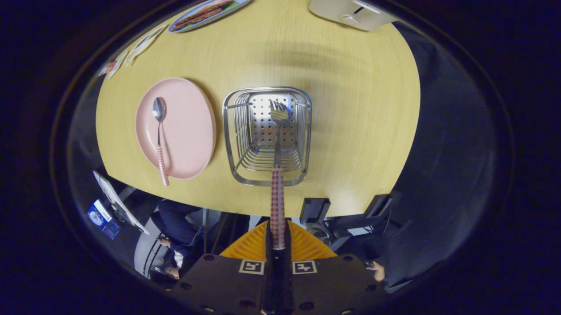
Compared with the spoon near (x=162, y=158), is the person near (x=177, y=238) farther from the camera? Yep
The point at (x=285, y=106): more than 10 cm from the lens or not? Yep
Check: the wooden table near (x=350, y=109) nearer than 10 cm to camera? Nope
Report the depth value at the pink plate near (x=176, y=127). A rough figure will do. Around 20 cm
